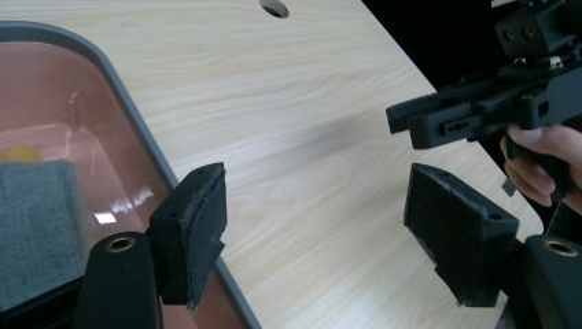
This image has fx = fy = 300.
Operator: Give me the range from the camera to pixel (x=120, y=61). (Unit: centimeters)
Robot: 29.1
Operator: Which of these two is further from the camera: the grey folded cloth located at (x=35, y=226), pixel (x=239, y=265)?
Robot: pixel (x=239, y=265)
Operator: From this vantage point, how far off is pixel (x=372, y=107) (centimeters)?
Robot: 43.9
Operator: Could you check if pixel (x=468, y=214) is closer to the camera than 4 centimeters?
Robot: No
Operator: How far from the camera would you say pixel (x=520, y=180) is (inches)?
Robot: 9.4
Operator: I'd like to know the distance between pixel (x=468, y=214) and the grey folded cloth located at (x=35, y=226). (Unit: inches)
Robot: 7.1
